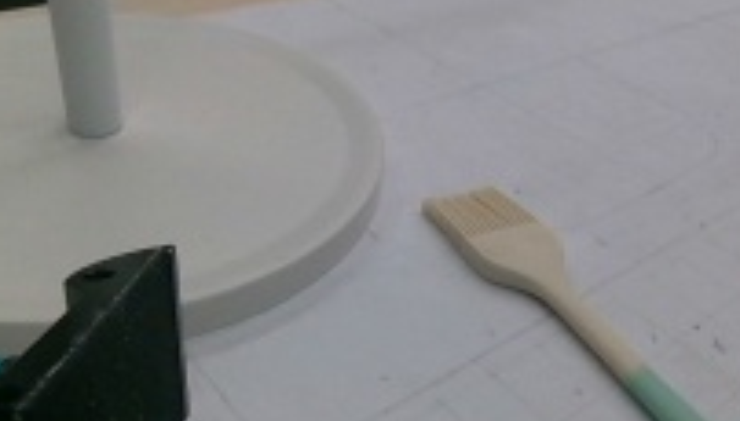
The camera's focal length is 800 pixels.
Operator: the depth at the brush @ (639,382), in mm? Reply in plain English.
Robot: The camera is separated from the brush @ (639,382) by 219 millimetres.
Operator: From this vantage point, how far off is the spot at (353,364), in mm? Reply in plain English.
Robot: In camera coordinates, the spot at (353,364) has a depth of 218 millimetres.
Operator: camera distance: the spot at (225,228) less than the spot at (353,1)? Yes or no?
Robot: Yes
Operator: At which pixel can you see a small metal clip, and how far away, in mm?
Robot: I can't see the small metal clip here.
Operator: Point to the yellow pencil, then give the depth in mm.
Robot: No yellow pencil in view, so I can't say.
